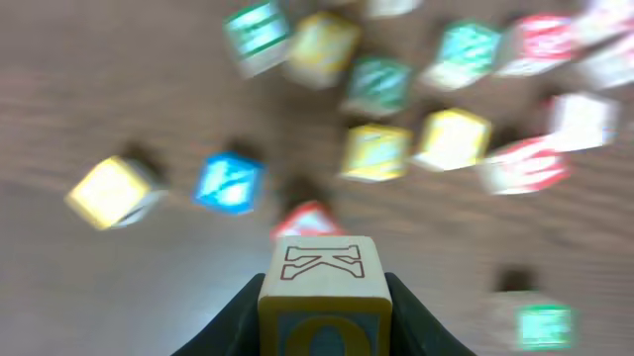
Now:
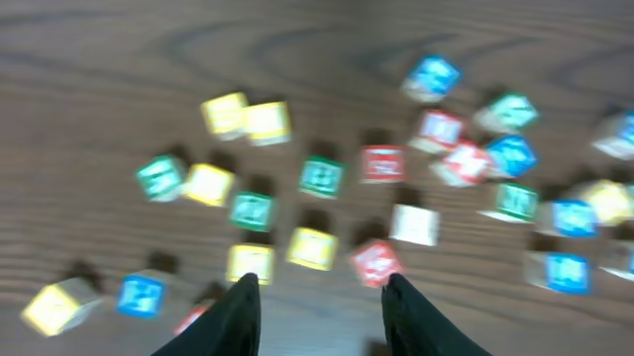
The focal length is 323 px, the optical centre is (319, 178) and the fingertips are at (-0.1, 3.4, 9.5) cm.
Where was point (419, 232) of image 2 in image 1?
[589, 129]
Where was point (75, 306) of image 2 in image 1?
[142, 187]
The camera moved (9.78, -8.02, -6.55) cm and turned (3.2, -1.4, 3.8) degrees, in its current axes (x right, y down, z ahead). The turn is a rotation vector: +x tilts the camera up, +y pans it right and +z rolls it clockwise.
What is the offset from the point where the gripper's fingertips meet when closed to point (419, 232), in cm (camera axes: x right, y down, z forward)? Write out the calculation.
In image 1: (589, 129)
Lens distortion: small
Without the rotation = (589, 129) rotated by (-3.2, 1.4, -3.8) degrees = (597, 128)
Disparity in x = 597 − 419 = 178 px
Pixels from centre = 597 − 319 = 278 px
Depth = (focal length × move right − pixels from centre × move ahead) ÷ disparity = (323 × 9.78 − 278 × (-6.55)) ÷ 178 = (3158.94 − (-1820.9)) ÷ 178 = 4979.84 ÷ 178 = 28.0 cm
Right of the camera = (x − centre x) × depth ÷ focal length = (419 − 319) × 28.0 ÷ 323 = 8.7 cm
Down from the camera = (y − centre y) × depth ÷ focal length = (232 − 178) × 28.0 ÷ 323 = 4.7 cm
From the fingertips = (right, down, depth) − fingertips = (8.7, 4.7, 28.0) − (-0.1, 3.4, 9.5) = (8.8, 1.3, 18.5) cm
If I closed now, would that point be between the fingertips? no
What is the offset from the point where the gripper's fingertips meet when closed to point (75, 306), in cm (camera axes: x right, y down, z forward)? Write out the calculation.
In image 1: (142, 187)
Lens distortion: small
Without the rotation = (142, 187) rotated by (-3.2, 1.4, -3.8) degrees = (153, 216)
Disparity in y = 216 − 306 = -90 px
Pixels from centre = 216 − 178 = 38 px
Depth = (focal length × move down − pixels from centre × move ahead) ÷ disparity = (323 × (-8.02) − 38 × (-6.55)) ÷ (-90) = (-2590.46 − (-248.9)) ÷ (-90) = -2341.56 ÷ (-90) = 26.0 cm
Right of the camera ≈ -19.9 cm
Down from the camera ≈ 10.5 cm
From the fingertips = (right, down, depth) − fingertips = (-19.9, 10.5, 26.0) − (-0.1, 3.4, 9.5) = (-19.8, 7.1, 16.5) cm
If I closed now, would that point be between the fingertips? no
